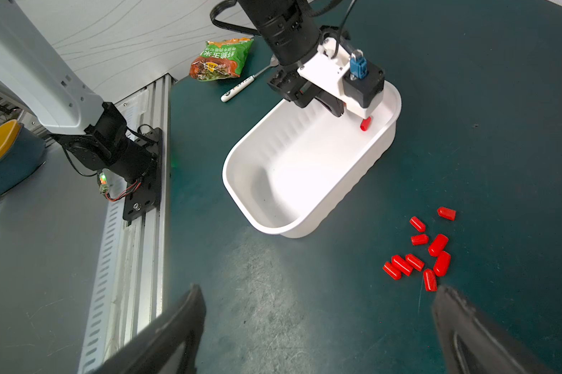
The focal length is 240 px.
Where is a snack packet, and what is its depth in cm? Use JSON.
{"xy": [220, 62], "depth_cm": 55.6}
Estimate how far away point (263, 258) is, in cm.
33.3
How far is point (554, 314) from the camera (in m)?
0.224
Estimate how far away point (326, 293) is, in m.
0.289
